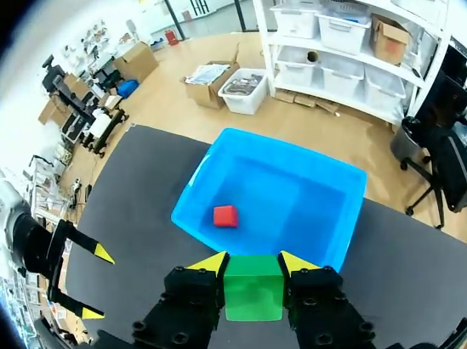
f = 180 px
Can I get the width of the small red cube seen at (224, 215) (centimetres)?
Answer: 3.4 centimetres
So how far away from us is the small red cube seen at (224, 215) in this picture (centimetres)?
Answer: 25.7 centimetres
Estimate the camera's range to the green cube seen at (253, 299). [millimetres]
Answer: 87 millimetres
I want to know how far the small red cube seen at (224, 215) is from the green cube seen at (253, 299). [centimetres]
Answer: 17.7 centimetres
